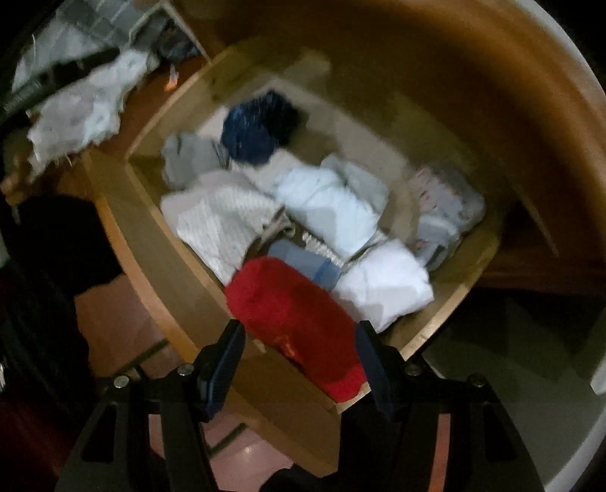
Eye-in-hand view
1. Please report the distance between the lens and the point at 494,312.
Maybe 11.0 in.
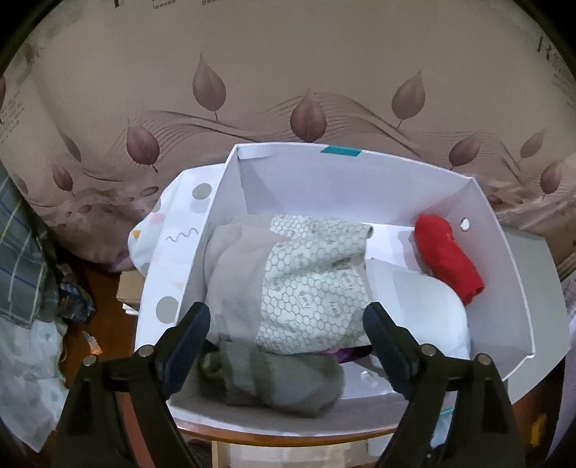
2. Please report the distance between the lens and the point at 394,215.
Maybe 10.8 in.
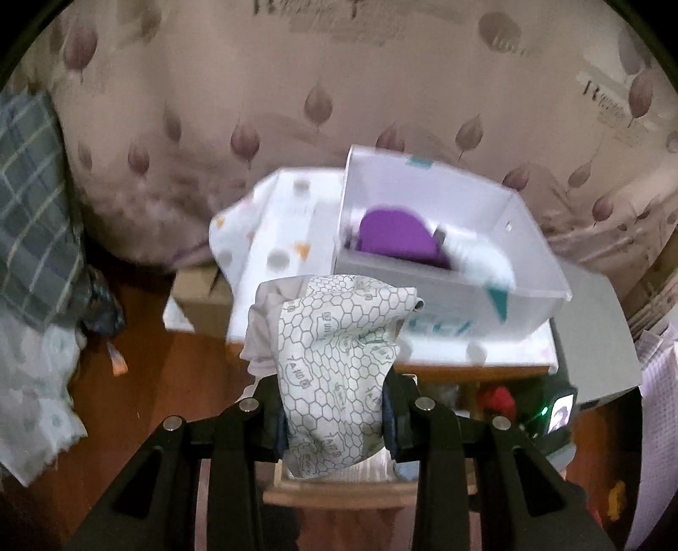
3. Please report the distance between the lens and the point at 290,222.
Maybe 15.3 in.
